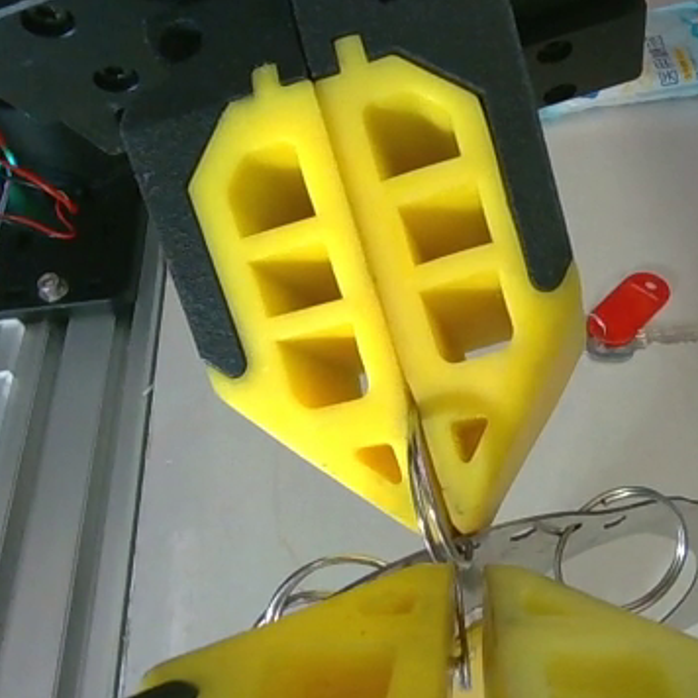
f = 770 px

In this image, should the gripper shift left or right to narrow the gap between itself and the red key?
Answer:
Right
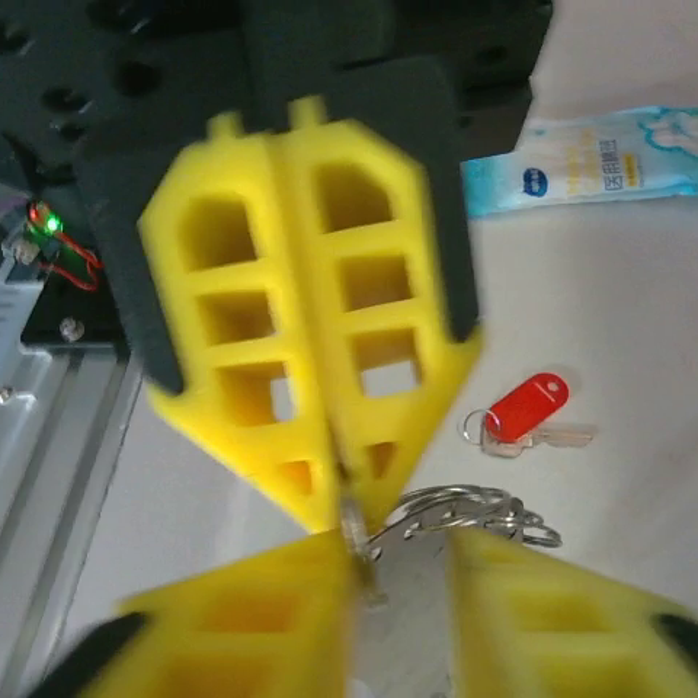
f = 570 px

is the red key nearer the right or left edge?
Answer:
Right
